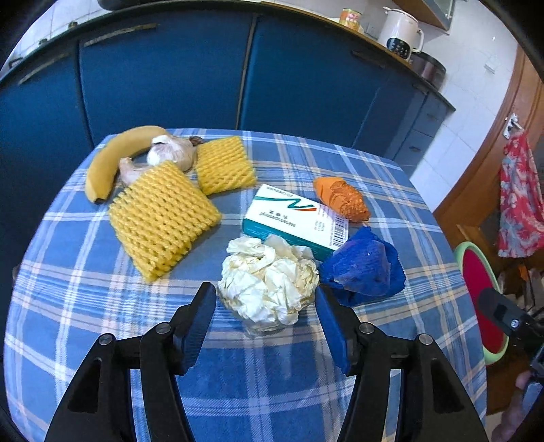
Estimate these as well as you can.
**Question:** Which is farther out, the banana at (116, 156) or point (241, 407)?
**Answer:** The banana at (116, 156), by depth.

**Question:** What's the z-distance of point (103, 254) from the camera? [cm]
**Answer:** It's about 14.0 centimeters away.

**Question:** What depth would a depth sensor at the camera report for point (295, 284)? [cm]
**Answer:** Close to 11.1 centimeters.

**Question:** Which is the far one, point (356, 128) or the blue plaid tablecloth at (102, 306)?
**Answer:** That's point (356, 128).

**Question:** Give me the direct distance from point (304, 85) to the crumpled white paper ball at (269, 284). [cm]
**Answer:** The distance is about 55.5 centimeters.

**Question:** Next, the distance between the blue plaid tablecloth at (102, 306) and the banana at (116, 156). [cm]
**Answer:** About 16.7 centimeters.

